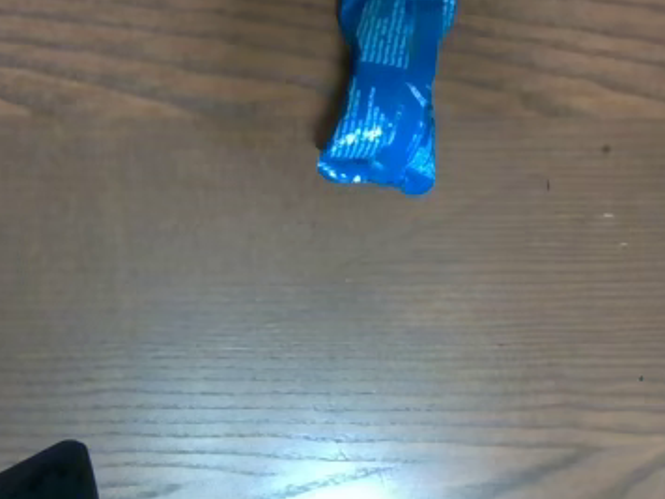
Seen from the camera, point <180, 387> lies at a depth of 306 mm.
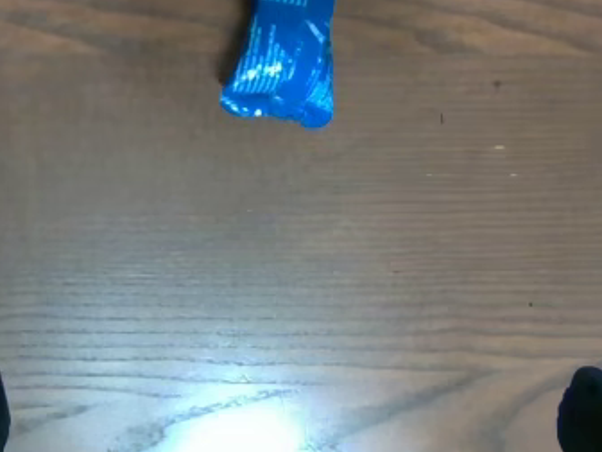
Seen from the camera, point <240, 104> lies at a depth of 280 mm.
